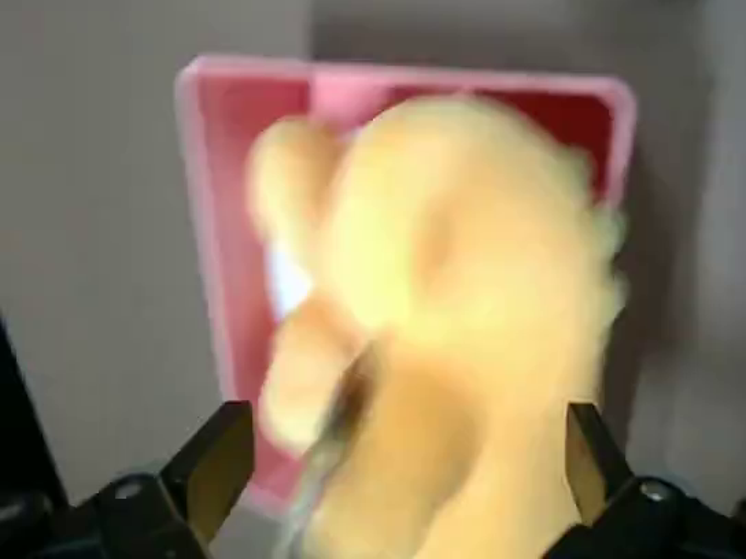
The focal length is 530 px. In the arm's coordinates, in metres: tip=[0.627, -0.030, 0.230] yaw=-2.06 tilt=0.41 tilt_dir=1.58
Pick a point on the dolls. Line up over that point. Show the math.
Dolls: pixel (453, 258)
Spot straight below the gripper: (472, 328)
Gap right in the picture ~ -0.011 m
Gap up in the picture ~ 0.023 m
Picture right, in the arm's axes = (cos(yaw), sin(yaw)) = (cos(-2.06), sin(-2.06)) = (-0.470, -0.883)
Picture up, in the arm's axes = (-sin(yaw), cos(yaw)) = (0.883, -0.470)
Move = gap right * picture right + gap up * picture up = -0.011 * (-0.470, -0.883) + 0.023 * (0.883, -0.470) = (0.025, -0.001) m
New position = tip + move = (0.627, -0.030) + (0.025, -0.001) = (0.652, -0.031) m
Distance to move = sqrt(0.025**2 + (-0.001)**2) = 0.025 m
Lined up to begin with (within 0.02 m)? 0.025 >= 0.02, so no
